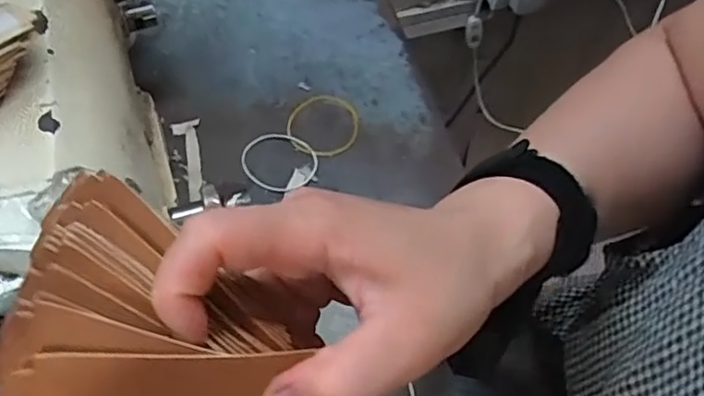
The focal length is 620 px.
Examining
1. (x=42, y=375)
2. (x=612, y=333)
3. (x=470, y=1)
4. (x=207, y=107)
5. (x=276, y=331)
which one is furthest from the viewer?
(x=470, y=1)

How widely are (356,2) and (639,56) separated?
25.7 centimetres

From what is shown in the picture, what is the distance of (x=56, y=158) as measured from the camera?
260 mm

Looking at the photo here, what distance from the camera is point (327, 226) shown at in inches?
8.22

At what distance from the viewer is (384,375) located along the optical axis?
190 mm

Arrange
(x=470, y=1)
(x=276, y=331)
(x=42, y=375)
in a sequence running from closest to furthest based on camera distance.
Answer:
(x=42, y=375) < (x=276, y=331) < (x=470, y=1)

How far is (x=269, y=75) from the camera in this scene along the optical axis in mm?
473

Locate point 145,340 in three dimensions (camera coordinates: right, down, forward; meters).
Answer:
(-0.066, 0.045, 0.194)

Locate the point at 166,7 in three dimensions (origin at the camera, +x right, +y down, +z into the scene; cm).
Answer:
(-15.7, -16.2, 50.4)

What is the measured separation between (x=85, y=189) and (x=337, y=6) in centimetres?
35.2

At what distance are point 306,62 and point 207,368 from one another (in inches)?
13.15

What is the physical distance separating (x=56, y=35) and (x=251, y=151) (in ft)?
0.55

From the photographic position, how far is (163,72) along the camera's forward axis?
470mm

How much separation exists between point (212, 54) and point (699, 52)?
0.32 meters

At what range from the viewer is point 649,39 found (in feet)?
1.14

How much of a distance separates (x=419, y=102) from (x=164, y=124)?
0.629ft

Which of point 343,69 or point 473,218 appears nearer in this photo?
point 473,218

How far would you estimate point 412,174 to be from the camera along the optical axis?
446 mm

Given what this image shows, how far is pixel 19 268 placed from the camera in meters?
0.23

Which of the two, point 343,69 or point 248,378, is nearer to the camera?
point 248,378

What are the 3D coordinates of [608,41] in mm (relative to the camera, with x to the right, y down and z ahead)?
(391, -244, 995)

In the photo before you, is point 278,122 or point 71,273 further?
point 278,122

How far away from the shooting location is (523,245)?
0.25m
